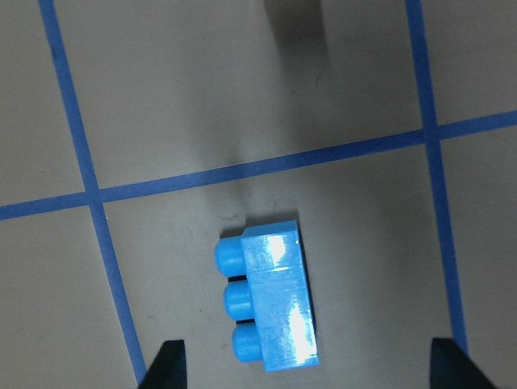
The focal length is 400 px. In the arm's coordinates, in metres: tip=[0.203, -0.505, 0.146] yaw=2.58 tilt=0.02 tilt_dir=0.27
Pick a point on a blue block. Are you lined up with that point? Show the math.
Blue block: pixel (272, 303)
Spot straight below the gripper: (301, 272)
Gap right in the image ≈ -0.019 m
Gap up in the image ≈ -0.021 m
Image right, in the arm's axes = (cos(yaw), sin(yaw)) = (cos(2.58), sin(2.58)) = (-0.846, 0.533)
Image up, in the arm's axes = (-sin(yaw), cos(yaw)) = (-0.533, -0.846)
Move = gap right · image right + gap up · image up = -0.019 · (-0.846, 0.533) + (-0.021) · (-0.533, -0.846) = (0.027, 0.008) m
Target = tip + move = (0.203, -0.505) + (0.027, 0.008) = (0.230, -0.497) m
Distance to move = √(0.027² + 0.008²) = 0.028 m
Lined up (within 0.02 m)? 0.028 ≥ 0.02, so no
